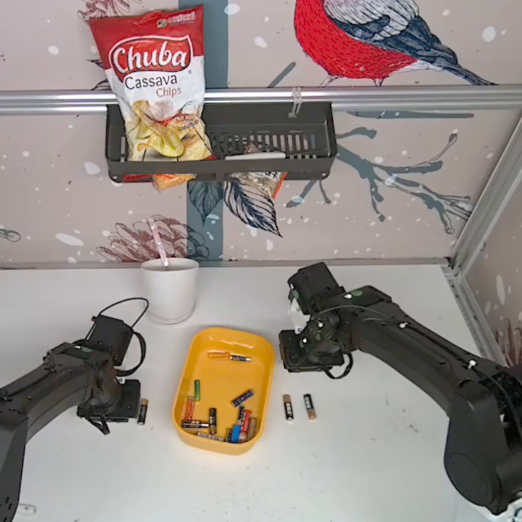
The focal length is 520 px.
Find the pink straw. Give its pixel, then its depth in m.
(154, 230), 1.094 m
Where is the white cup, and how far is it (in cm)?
(168, 287), 104.1 cm
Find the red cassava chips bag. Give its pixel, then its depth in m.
(159, 98), 0.860 m
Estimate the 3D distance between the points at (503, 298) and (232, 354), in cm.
60.5
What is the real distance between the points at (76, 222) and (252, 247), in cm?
42.1
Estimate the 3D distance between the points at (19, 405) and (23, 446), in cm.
5.5
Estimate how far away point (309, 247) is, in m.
1.257
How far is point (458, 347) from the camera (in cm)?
58.4
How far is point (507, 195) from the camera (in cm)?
109.8
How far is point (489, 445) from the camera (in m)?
0.503
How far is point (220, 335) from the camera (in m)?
1.023
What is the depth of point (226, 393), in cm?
100.1
